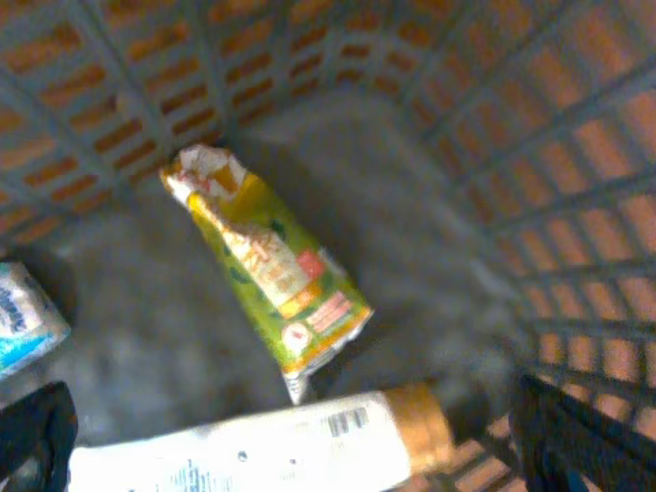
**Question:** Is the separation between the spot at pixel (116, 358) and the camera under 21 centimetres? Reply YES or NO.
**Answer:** NO

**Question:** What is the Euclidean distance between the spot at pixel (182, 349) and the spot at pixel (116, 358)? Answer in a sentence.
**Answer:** They're about 4.2 centimetres apart.

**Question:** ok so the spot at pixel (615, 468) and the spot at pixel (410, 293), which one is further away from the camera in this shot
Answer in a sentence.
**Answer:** That would be the spot at pixel (410, 293).

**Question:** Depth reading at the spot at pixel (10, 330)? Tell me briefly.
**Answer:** 23.1 centimetres, roughly.

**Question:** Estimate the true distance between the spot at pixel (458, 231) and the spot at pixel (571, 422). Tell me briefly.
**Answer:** 22.3 centimetres

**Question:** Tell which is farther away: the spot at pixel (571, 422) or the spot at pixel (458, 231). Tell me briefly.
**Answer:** The spot at pixel (458, 231), by depth.

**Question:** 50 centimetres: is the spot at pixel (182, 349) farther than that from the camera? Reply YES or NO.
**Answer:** NO

